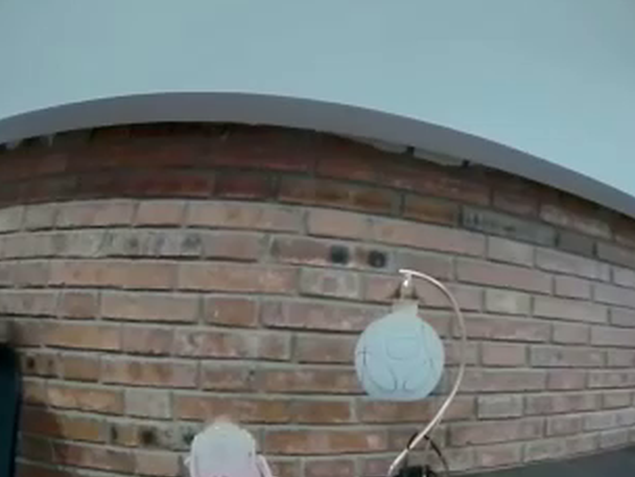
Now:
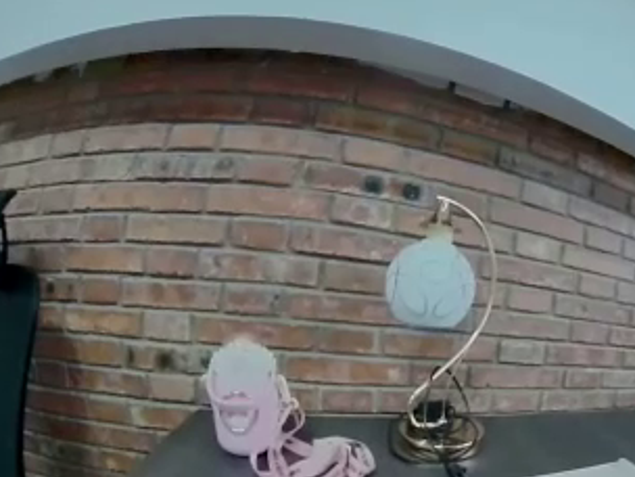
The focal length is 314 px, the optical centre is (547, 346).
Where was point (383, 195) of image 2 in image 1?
[349, 265]
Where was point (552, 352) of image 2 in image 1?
[530, 403]
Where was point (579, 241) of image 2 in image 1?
[548, 291]
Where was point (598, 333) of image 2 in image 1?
[575, 379]
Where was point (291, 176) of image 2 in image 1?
[258, 251]
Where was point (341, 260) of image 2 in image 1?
[312, 332]
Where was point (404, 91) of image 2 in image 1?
[363, 157]
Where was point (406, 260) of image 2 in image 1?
[372, 338]
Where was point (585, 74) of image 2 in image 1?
[540, 128]
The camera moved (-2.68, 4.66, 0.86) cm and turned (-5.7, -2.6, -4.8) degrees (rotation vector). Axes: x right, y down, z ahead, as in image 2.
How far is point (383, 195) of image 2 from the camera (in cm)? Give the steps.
In image 1: (349, 265)
Lens distortion: too large to triangulate
Depth: about 51.6 cm
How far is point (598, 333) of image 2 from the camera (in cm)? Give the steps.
In image 1: (575, 379)
Lens distortion: small
Corrected for the turn = (575, 379) rotated by (5.7, 2.6, 4.8) degrees = (588, 351)
Parallax in y = 351 - 333 = 18 px
Pixels from centre = 351 - 346 = 5 px
Depth = (focal length * move down - pixels from centre * move ahead) / parallax = (314 * 4.66 - 5 * 0.86) / 18 = (1463.24 - 4.3) / 18 = 1458.94 / 18 = 81.1 cm
